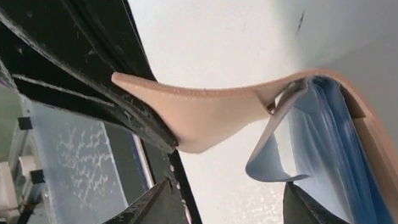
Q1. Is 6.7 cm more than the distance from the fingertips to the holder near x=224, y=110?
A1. yes

